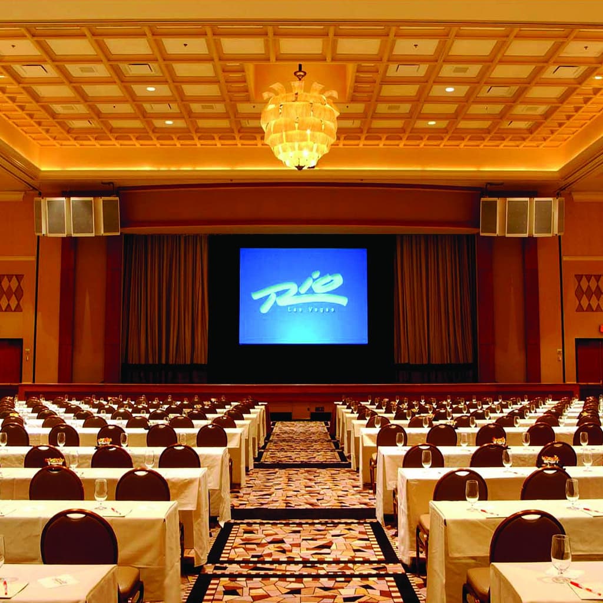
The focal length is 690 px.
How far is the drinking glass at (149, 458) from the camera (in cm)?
598.0
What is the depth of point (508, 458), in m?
4.91
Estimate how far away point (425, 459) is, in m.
4.84
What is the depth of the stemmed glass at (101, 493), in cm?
388.9
